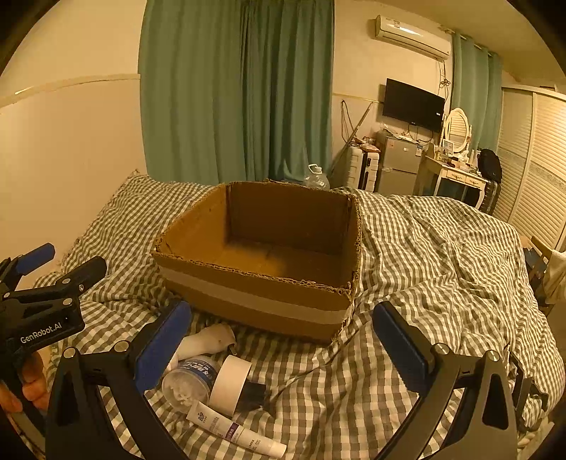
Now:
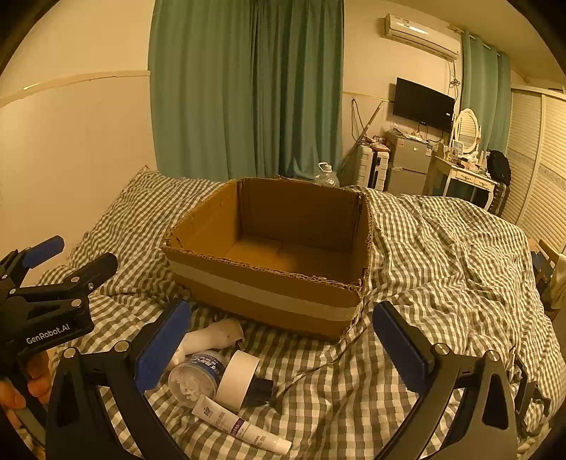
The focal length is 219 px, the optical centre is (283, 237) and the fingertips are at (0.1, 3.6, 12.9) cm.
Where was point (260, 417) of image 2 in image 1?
[254, 421]
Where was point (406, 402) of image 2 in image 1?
[400, 403]
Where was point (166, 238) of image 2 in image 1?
[156, 244]
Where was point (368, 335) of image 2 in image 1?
[360, 337]
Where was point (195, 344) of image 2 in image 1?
[187, 349]
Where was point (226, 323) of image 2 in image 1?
[217, 328]
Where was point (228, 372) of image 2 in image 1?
[220, 377]
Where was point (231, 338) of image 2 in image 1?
[223, 342]
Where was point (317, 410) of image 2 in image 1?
[311, 413]
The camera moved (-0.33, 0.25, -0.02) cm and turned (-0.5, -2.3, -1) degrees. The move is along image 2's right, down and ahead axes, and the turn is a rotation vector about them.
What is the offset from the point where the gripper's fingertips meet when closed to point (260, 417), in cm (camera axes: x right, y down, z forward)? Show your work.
Same point in image 1: (254, 421)
Lens distortion: too large to triangulate
Depth by eye ≈ 18.5 cm
Right of the camera ≈ -2.6 cm
Down from the camera ≈ 20.5 cm
From the fingertips = (right, down, depth) − fingertips = (-2.6, 20.5, 18.5) − (0.1, 3.6, 12.9) = (-2.7, 16.9, 5.6) cm
Between the fingers? no
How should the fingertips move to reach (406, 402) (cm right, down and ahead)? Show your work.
Same point in image 1: (400, 403)
Lens distortion: too large to triangulate
Depth by eye ≈ 15.5 cm
Right of the camera ≈ 13.2 cm
Down from the camera ≈ 17.7 cm
From the fingertips = (right, down, depth) − fingertips = (13.2, 17.7, 15.5) − (0.1, 3.6, 12.9) = (13.1, 14.1, 2.6) cm
Between the fingers? no
